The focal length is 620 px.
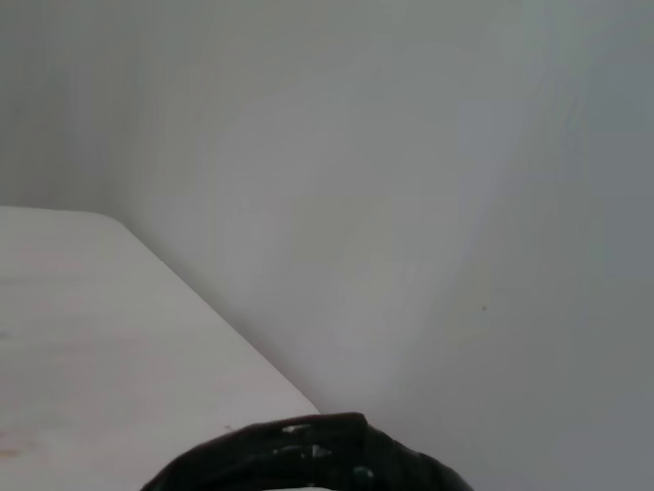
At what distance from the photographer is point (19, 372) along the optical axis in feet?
1.35

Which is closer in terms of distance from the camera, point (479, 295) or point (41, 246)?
point (479, 295)

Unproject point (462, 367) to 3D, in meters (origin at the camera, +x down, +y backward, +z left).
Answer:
(0.087, -0.447, -0.092)

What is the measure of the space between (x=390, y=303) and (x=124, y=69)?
0.46 meters

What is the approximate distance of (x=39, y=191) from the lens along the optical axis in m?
0.88

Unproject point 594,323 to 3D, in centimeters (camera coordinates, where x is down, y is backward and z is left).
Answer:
(4.8, -38.8, -16.2)

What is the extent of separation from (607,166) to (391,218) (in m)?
0.16

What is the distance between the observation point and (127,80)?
72.8cm

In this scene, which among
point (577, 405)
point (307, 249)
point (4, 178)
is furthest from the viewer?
point (4, 178)

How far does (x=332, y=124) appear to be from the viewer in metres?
0.52

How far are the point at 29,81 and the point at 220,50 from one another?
1.417ft

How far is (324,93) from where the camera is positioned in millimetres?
530

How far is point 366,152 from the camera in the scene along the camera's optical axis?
501 millimetres

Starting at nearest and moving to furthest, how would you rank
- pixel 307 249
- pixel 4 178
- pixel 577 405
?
pixel 577 405 → pixel 307 249 → pixel 4 178

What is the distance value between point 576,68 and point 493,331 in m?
0.18

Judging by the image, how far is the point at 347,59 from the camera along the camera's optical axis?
1.681ft

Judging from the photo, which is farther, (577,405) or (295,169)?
(295,169)

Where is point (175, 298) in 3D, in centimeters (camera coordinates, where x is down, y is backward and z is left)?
(5.0, -60.3, 15.4)

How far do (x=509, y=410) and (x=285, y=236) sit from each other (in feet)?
0.81

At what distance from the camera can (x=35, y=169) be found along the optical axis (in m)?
0.88

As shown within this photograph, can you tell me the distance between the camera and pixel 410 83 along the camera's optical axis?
18.62 inches

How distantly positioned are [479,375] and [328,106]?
9.92 inches

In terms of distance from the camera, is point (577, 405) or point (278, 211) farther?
point (278, 211)
